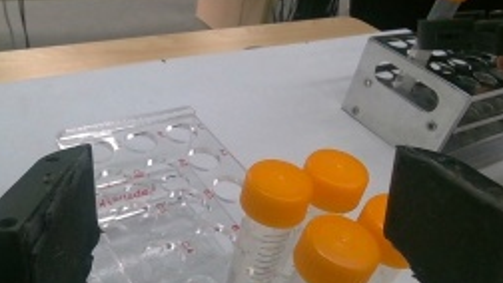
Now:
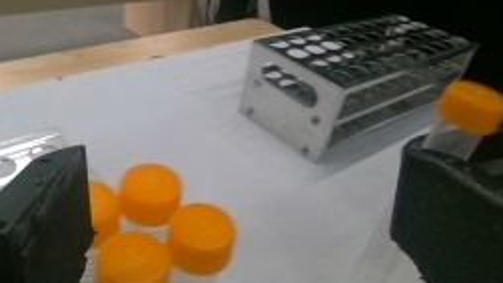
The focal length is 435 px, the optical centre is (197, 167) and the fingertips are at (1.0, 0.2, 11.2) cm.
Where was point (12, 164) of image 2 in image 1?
[149, 139]
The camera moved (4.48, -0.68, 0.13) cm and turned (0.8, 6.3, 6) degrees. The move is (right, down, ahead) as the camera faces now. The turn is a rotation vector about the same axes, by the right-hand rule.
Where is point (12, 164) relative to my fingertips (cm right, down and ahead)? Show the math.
Match in image 1: (149, 139)
Lens distortion: small
With the camera's turn undone = (149, 139) rotated by (-0.8, -6.3, -6) degrees = (98, 152)
Disparity in x = 98 - 12 = 86 px
Pixels from centre = 98 - 197 = -99 px
Depth = (focal length × move right - pixels from centre × move ahead) / disparity = (435 × 4.48 - (-99) × 0.13) / 86 = (1948.8 - (-12.87)) / 86 = 1961.67 / 86 = 22.8 cm
Right of the camera = (x - centre x) × depth / focal length = (12 - 197) × 22.8 / 435 = -9.7 cm
Down from the camera = (y - centre y) × depth / focal length = (164 - 167) × 22.8 / 435 = -0.2 cm
From the fingertips = (right, down, depth) - fingertips = (-9.7, -0.2, 22.8) - (1.0, 0.2, 11.2) = (-10.7, -0.4, 11.6) cm
Between the fingers? no
